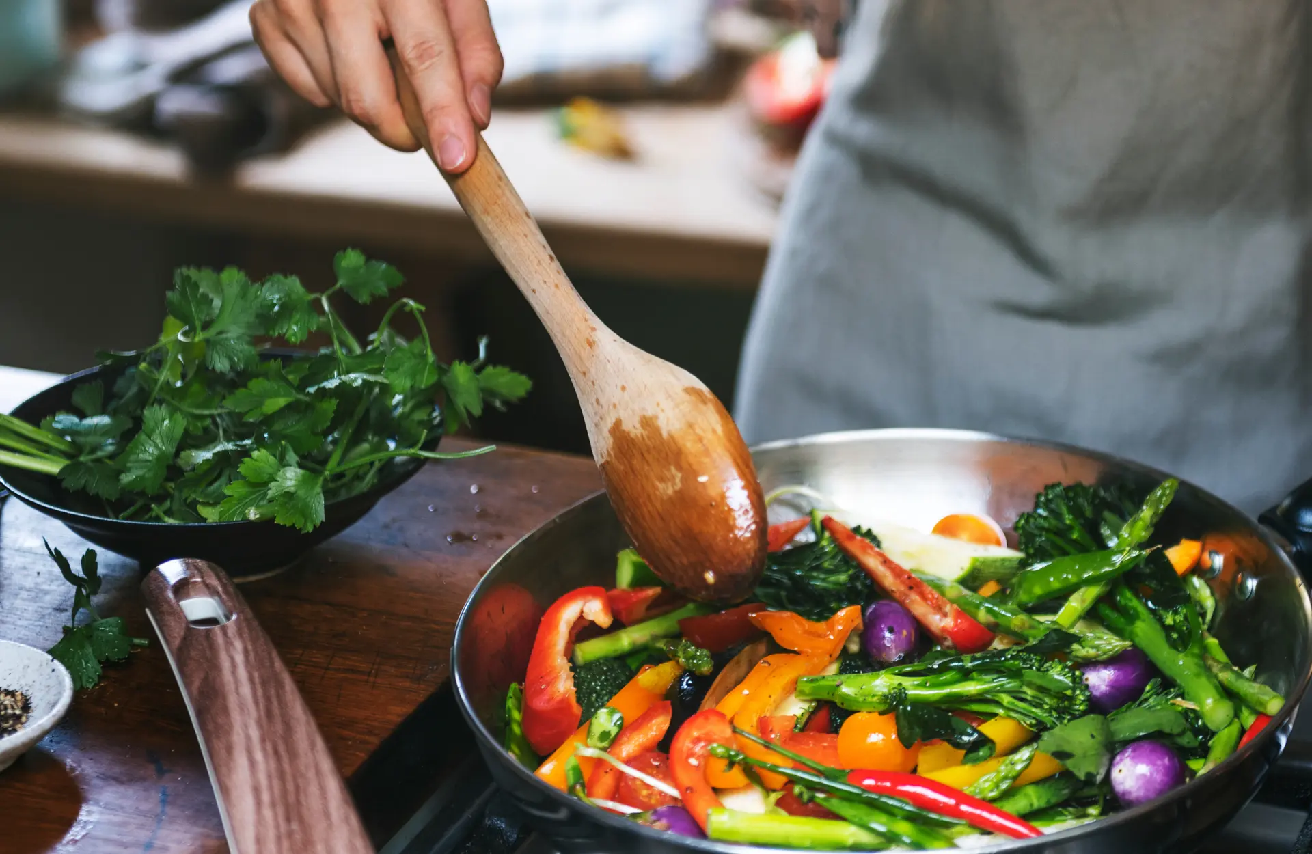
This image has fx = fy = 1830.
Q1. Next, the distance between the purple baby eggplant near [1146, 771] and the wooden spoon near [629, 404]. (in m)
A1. 0.236 meters.

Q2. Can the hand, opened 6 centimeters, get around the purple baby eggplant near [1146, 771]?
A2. Yes.

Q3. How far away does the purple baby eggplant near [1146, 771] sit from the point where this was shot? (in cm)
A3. 64.3 centimeters.

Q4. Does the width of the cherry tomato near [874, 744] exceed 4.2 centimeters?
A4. No.

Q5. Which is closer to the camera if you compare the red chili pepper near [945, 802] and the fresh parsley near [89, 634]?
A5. The red chili pepper.

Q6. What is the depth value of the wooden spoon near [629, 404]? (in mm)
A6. 716 millimeters.

